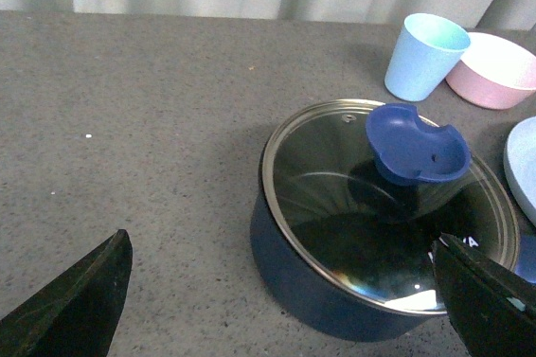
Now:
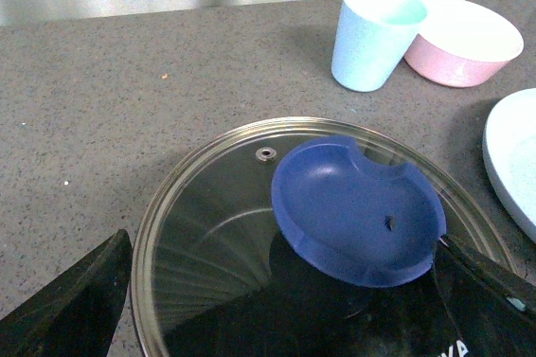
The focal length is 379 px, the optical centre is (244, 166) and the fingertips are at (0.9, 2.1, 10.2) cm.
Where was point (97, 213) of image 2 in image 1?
[202, 158]
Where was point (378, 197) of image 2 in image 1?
[428, 142]
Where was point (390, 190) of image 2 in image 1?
[437, 139]
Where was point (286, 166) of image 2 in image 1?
[371, 117]
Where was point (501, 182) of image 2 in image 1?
[515, 180]
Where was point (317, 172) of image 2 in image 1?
[392, 122]
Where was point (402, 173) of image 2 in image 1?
[445, 130]
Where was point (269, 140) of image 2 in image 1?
[349, 113]
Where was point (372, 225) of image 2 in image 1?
[423, 157]
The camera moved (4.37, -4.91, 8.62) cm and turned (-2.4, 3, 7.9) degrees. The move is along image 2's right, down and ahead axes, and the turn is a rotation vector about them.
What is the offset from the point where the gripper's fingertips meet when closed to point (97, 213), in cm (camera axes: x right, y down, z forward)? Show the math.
Match in image 1: (202, 158)
Lens distortion: small
With the camera's turn undone = (202, 158) rotated by (2.4, -3, -7.9) degrees = (180, 149)
Parallax in x = 180 - 97 = 83 px
Pixels from centre = 180 - 244 = -64 px
Depth = (focal length * move right - pixels from centre * move ahead) / parallax = (379 * 4.37 - (-64) * 8.62) / 83 = (1656.23 - (-551.68)) / 83 = 2207.91 / 83 = 26.6 cm
Right of the camera = (x - centre x) * depth / focal length = (97 - 244) * 26.6 / 379 = -10.3 cm
Down from the camera = (y - centre y) * depth / focal length = (213 - 166) * 26.6 / 379 = 3.3 cm
Offset = (right, down, depth) - fingertips = (-10.3, 3.3, 26.6) - (0.9, 2.1, 10.2) = (-11.2, 1.2, 16.4) cm
Would the fingertips close on that exact spot? no
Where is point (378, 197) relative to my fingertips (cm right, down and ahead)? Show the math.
Match in image 1: (428, 142)
Lens distortion: small
With the camera's turn undone = (428, 142) rotated by (2.4, -3, -7.9) degrees = (399, 104)
Parallax in y = 104 - 197 = -93 px
Pixels from centre = 104 - 166 = -62 px
Depth = (focal length * move down - pixels from centre * move ahead) / parallax = (379 * (-4.91) - (-62) * 8.62) / (-93) = (-1860.89 - (-534.44)) / (-93) = -1326.45 / (-93) = 14.3 cm
Right of the camera = (x - centre x) * depth / focal length = (378 - 244) * 14.3 / 379 = 5.1 cm
Down from the camera = (y - centre y) * depth / focal length = (197 - 166) * 14.3 / 379 = 1.2 cm
Offset = (right, down, depth) - fingertips = (5.1, 1.2, 14.3) - (0.9, 2.1, 10.2) = (4.2, -0.9, 4.1) cm
Would the fingertips close on that exact spot? no
